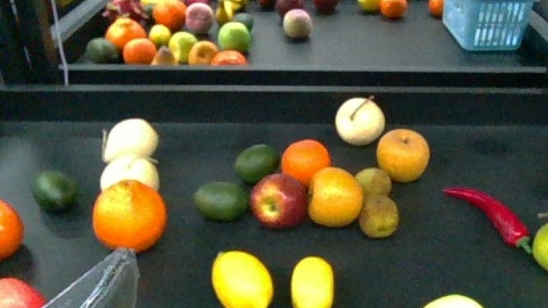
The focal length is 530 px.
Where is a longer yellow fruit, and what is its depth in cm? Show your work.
Location: (313, 286)
Edge pixels: (291, 289), (335, 289)
Apparent size = 335 - 291 = 44 px
True size: about 5.1 cm
Depth = focal length * true size / apparent size = 530 * 5.1 / 44 = 61.4 cm
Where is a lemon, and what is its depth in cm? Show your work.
Location: (240, 283)
Edge pixels: (212, 285), (274, 285)
Apparent size = 274 - 212 = 62 px
True size: about 7.3 cm
Depth = focal length * true size / apparent size = 530 * 7.3 / 62 = 62.4 cm
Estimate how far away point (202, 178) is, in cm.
87.0
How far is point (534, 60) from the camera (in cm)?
137.6
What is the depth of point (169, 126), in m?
1.01
